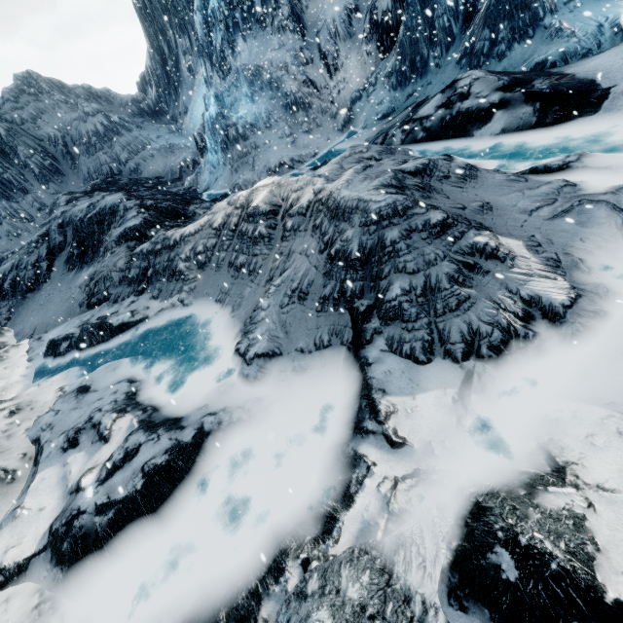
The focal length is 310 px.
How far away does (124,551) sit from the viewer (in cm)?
430

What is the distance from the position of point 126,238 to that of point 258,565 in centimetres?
1244

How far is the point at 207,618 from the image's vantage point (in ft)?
10.7

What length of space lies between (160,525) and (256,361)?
2.73 meters

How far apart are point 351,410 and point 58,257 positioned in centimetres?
1737

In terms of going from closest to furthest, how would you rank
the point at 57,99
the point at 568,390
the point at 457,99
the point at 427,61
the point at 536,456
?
the point at 536,456 < the point at 568,390 < the point at 457,99 < the point at 427,61 < the point at 57,99

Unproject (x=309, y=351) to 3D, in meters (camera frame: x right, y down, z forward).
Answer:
(-0.04, 0.71, 5.48)

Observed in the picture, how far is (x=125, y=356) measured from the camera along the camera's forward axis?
863cm

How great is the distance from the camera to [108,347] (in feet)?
30.2

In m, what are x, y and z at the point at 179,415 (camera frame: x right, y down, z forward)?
(-2.40, 1.89, 5.67)

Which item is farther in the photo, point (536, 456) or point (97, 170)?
point (97, 170)

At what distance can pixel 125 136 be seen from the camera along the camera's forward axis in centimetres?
2644

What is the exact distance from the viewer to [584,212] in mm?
5281

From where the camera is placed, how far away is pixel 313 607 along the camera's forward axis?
2.69 m

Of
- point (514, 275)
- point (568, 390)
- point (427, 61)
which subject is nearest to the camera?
point (568, 390)

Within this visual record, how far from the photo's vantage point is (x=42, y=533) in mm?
4777

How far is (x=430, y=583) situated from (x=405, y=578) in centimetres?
22

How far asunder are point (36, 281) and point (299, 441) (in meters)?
16.4

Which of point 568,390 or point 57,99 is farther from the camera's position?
point 57,99

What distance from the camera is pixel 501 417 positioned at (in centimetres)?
377

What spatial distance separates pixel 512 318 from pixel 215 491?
16.0ft

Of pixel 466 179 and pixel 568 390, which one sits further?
pixel 466 179

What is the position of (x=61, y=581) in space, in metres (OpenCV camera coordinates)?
(-3.38, 3.66, 4.22)
